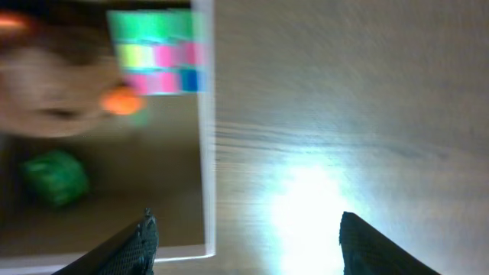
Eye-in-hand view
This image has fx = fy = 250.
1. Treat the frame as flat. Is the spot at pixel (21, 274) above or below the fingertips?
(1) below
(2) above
1
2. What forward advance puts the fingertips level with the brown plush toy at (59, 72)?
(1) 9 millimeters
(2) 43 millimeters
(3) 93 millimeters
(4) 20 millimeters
3
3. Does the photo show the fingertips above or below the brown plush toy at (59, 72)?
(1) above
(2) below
2
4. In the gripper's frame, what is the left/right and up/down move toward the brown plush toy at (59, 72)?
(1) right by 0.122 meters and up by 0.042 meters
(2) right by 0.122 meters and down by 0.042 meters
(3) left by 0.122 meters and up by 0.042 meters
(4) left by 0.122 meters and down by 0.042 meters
3
